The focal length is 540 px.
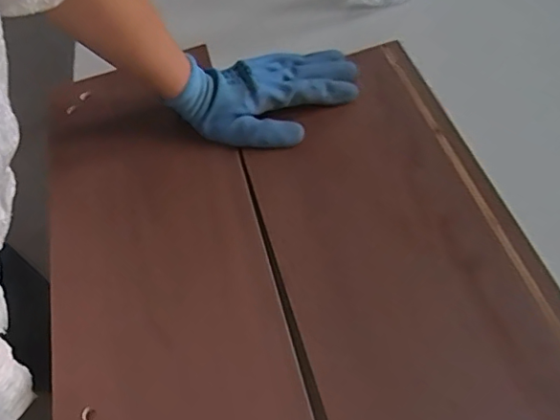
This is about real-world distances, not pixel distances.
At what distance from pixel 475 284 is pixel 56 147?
451 mm

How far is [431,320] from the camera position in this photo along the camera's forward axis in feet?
1.47

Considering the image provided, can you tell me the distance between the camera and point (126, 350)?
44.9cm

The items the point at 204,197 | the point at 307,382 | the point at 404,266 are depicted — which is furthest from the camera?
the point at 204,197

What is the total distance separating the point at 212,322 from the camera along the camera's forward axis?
462 millimetres

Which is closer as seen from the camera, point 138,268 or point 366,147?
point 138,268

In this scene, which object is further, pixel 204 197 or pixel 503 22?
pixel 503 22

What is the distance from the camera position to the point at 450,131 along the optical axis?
557 millimetres

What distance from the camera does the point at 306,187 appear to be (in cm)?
52.8

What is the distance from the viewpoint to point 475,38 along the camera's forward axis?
1.12 m

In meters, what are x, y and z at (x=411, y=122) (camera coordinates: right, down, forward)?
(0.123, -0.085, 0.566)

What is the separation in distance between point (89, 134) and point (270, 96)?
0.22m

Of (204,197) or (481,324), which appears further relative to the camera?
(204,197)

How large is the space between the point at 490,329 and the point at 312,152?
221 millimetres

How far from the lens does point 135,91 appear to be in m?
0.63

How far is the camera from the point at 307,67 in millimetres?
579

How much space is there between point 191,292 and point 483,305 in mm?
233

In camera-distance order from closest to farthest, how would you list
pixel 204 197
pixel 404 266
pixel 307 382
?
pixel 307 382, pixel 404 266, pixel 204 197

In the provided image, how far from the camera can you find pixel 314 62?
0.59 metres

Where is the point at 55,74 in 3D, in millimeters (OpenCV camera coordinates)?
(-287, -174, 658)

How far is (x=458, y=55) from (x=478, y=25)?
5.9 centimetres

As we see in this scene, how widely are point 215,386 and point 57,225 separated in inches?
9.36

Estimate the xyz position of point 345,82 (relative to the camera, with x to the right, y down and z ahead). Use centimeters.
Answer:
(6.1, -12.8, 57.2)
